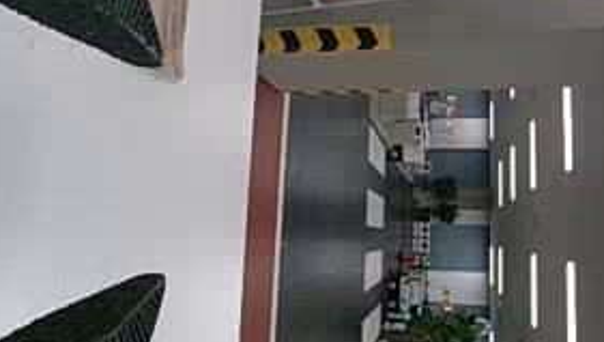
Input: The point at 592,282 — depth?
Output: Looks like 4.84 metres.
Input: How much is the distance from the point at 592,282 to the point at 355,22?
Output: Best guess: 4.39 metres.
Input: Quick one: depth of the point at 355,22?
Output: The depth is 2.19 metres.
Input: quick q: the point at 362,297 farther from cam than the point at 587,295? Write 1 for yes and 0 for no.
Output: 1
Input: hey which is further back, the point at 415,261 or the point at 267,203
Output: The farther one is the point at 415,261.
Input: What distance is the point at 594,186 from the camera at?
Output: Somewhere near 4.83 metres.
